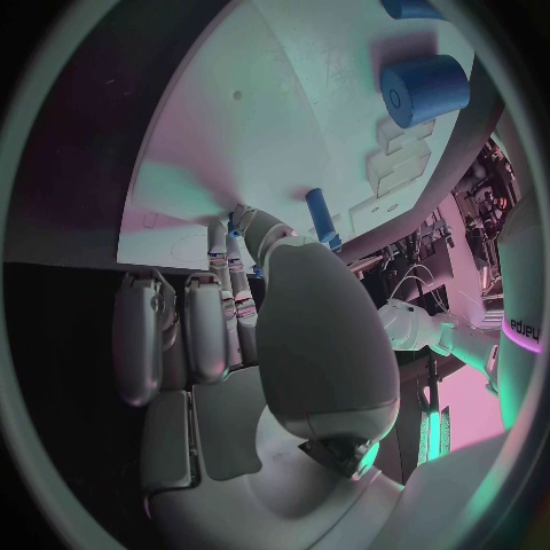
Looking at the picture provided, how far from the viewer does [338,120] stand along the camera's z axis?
8.0 centimetres

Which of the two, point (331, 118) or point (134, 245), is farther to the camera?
point (134, 245)

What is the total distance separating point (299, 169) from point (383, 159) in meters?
0.08

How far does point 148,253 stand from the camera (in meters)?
0.15

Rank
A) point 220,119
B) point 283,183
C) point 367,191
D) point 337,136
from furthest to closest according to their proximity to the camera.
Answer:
point 367,191 → point 283,183 → point 337,136 → point 220,119

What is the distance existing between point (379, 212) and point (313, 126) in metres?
0.21

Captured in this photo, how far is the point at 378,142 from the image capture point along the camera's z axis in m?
0.10

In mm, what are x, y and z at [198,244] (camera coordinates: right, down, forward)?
(-88, -30, 176)

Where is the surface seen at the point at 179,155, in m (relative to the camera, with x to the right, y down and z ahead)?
(-0.056, -0.058, 0.073)

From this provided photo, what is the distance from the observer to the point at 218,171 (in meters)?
0.10

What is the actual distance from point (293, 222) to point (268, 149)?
0.351 feet

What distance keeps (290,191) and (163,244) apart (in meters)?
0.15

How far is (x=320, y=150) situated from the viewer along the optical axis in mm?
102

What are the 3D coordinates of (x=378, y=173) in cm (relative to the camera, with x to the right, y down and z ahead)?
(10.3, -7.7, 11.3)

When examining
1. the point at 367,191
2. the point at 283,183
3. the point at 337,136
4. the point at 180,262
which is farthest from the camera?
the point at 180,262

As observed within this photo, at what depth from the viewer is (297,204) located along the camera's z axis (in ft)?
0.53

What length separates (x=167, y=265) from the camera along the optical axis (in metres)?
0.19

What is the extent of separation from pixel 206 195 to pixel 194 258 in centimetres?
11.2

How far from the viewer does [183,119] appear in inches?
2.25

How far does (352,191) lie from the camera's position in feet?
0.53

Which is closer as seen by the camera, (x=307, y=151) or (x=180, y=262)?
(x=307, y=151)

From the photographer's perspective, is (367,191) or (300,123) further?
(367,191)

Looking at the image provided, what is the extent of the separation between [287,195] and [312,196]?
0.087 ft
